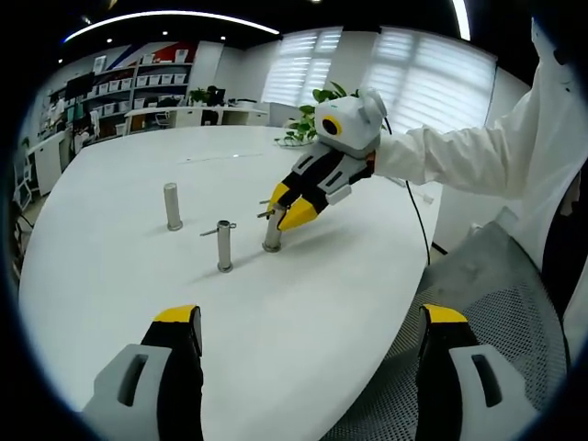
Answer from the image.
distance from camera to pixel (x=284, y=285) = 217 millimetres.
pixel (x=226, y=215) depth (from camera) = 294 millimetres.
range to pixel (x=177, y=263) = 192 millimetres.
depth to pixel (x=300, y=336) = 168 millimetres.
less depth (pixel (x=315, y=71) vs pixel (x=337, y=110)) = Pixel (x=337, y=110).
